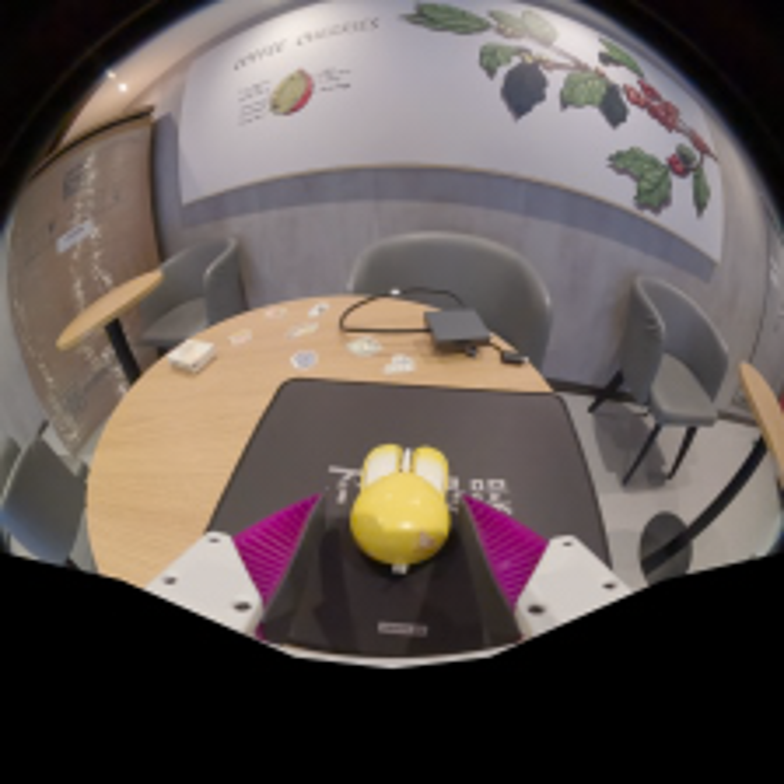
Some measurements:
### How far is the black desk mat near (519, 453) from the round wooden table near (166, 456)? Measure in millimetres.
333

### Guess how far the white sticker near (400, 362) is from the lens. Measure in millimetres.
351

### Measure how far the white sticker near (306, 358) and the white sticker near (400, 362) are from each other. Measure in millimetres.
114

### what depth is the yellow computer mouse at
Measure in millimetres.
165

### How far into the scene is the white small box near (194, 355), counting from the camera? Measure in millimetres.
343

